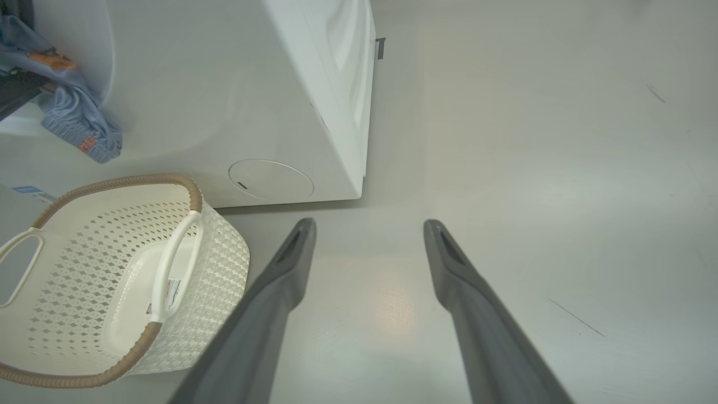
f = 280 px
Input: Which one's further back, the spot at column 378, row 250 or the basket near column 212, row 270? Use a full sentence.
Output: Measured from the camera, the farther of the spot at column 378, row 250 and the basket near column 212, row 270 is the spot at column 378, row 250.
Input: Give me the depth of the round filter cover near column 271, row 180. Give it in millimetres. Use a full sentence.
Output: The round filter cover near column 271, row 180 has a depth from the camera of 347 mm.
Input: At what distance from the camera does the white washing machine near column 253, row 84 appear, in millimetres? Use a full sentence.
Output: Measured from the camera, the white washing machine near column 253, row 84 is 222 mm away.
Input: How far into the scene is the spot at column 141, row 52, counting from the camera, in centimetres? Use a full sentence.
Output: The range from the camera to the spot at column 141, row 52 is 20.0 cm.
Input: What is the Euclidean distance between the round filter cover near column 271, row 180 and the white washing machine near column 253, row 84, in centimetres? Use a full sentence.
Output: In the real scene, the round filter cover near column 271, row 180 and the white washing machine near column 253, row 84 are separated by 14.5 cm, point to point.
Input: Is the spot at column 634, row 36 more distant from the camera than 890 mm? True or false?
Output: False.
